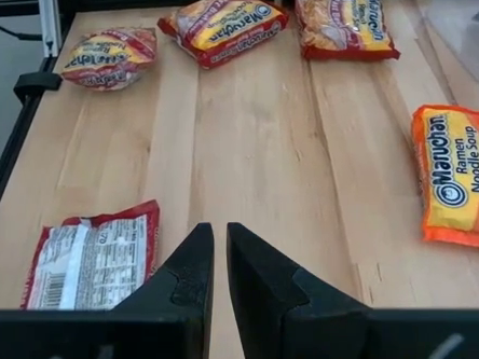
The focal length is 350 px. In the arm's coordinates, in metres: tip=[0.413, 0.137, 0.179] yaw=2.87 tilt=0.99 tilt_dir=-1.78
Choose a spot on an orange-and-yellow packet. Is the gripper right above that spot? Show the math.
Orange-and-yellow packet: pixel (476, 146)
Spot straight below the gripper: (228, 348)
Error right in the image: about 0.225 m
Error up in the image: about 0.150 m
Image right, in the arm's axes = (cos(yaw), sin(yaw)) = (cos(2.87), sin(2.87)) = (-0.963, 0.268)
Image up, in the arm's axes = (-sin(yaw), cos(yaw)) = (-0.268, -0.963)
Move = error right * image right + error up * image up = 0.225 * (-0.963, 0.268) + 0.150 * (-0.268, -0.963) = (-0.257, -0.084) m
Target = tip + move = (0.413, 0.137) + (-0.257, -0.084) = (0.156, 0.053) m
Length of the move = sqrt((-0.257)^2 + (-0.084)^2) = 0.270 m
Lined up (within 0.02 m)? 0.270 >= 0.02, so no
